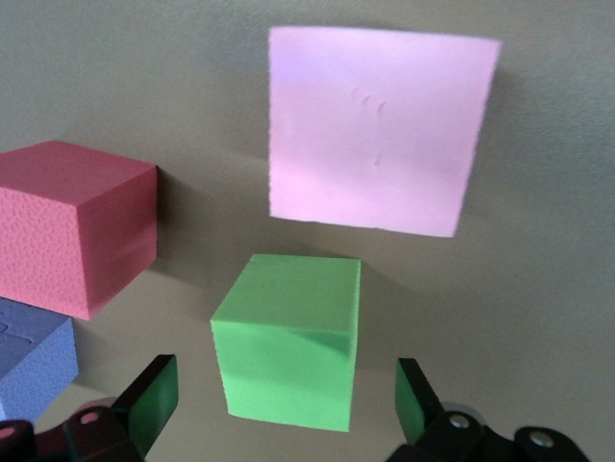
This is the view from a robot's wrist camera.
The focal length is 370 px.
**If the picture were mirrored horizontally, on which side of the green block seen at (288, 351) would the purple block seen at (29, 357) show up, left or right?**
right

**If the green block seen at (288, 351) had been mistakenly moved to exactly where the purple block seen at (29, 357) is, which way would it need to go back in the image, right or left?**
right

**Which side of centre, left or right, is the only one the red block seen at (72, 227) is present in?**
left

**Counting the red block seen at (72, 227) and the pink block seen at (379, 135), how many lie further right in the image than the pink block seen at (379, 135): one or none?**
none

